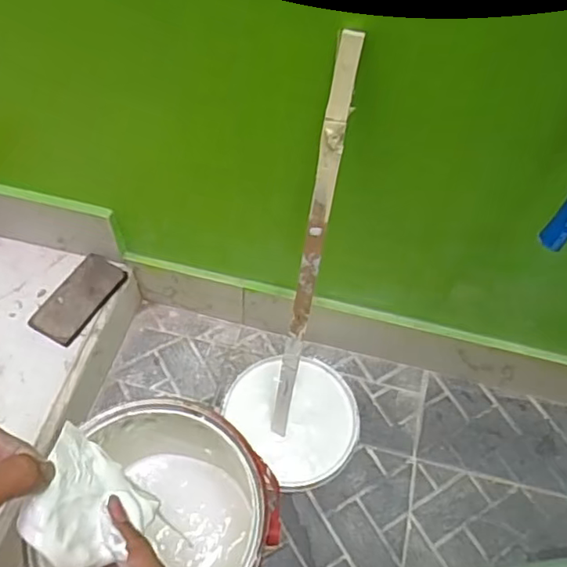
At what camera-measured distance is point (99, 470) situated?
367mm

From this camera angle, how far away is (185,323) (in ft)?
2.55

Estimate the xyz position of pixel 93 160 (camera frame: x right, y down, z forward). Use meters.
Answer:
(-0.238, -0.154, 0.739)

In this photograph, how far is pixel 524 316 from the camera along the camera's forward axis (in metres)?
0.63

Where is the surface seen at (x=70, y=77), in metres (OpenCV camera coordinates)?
(-0.255, -0.247, 0.707)

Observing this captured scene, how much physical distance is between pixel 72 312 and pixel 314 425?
313 mm

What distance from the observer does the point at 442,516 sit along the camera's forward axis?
66.6cm

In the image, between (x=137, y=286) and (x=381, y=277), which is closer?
(x=381, y=277)

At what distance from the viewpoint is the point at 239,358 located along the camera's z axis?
756mm

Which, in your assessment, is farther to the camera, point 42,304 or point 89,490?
point 42,304

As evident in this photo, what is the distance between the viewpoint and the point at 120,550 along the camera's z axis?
34.2 centimetres

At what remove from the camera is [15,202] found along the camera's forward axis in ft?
2.21

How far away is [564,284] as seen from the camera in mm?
576

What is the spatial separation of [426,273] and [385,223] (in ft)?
0.23

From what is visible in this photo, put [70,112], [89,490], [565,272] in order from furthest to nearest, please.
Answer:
[70,112], [565,272], [89,490]

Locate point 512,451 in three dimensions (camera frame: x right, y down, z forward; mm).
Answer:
(277, 203, 712)

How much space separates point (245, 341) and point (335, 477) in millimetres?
206

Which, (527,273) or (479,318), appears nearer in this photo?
(527,273)

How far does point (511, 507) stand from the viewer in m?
0.68

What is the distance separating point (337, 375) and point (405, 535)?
19.7 cm

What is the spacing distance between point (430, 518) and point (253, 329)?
12.32 inches

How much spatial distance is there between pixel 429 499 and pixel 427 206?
0.34m

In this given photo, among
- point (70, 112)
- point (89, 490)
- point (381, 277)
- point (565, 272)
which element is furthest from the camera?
point (70, 112)
